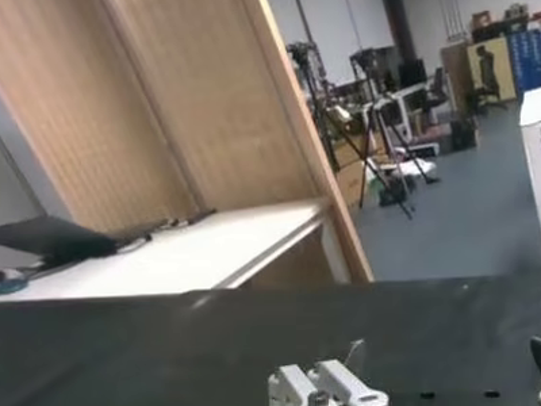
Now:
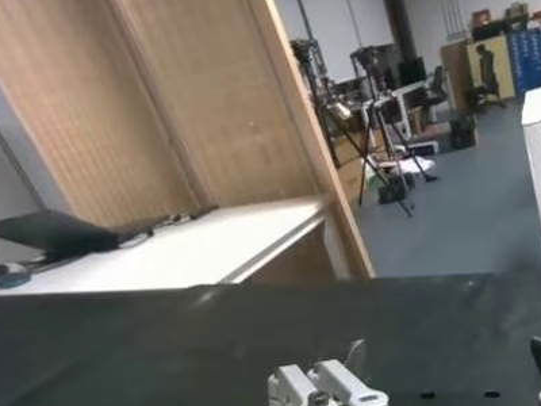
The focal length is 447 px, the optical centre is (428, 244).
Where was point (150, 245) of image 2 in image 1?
[148, 250]
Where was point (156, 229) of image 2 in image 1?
[154, 234]
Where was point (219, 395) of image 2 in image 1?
[210, 403]
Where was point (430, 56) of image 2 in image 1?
[430, 57]
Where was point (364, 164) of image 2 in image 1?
[364, 166]
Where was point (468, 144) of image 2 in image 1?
[469, 145]
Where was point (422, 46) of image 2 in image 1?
[422, 48]
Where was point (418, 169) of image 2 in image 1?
[419, 171]
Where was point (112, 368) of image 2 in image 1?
[105, 376]
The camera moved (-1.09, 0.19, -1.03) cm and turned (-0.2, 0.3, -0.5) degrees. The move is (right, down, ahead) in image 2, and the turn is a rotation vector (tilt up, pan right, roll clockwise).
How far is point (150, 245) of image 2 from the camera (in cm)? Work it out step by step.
In image 1: (148, 250)
Lens distortion: small
Corrected for the turn = (148, 250) rotated by (0.2, -0.3, 0.5) degrees = (145, 246)
Shift in x = 145 − 150 = -5 px, too small to triangulate
Depth by eye ≈ 139.4 cm
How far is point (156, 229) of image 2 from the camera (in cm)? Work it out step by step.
In image 1: (154, 234)
Lens distortion: small
Corrected for the turn = (154, 234) rotated by (0.2, -0.3, 0.5) degrees = (151, 230)
Shift in x = 151 − 156 = -5 px, too small to triangulate
Depth by eye ≈ 160.4 cm
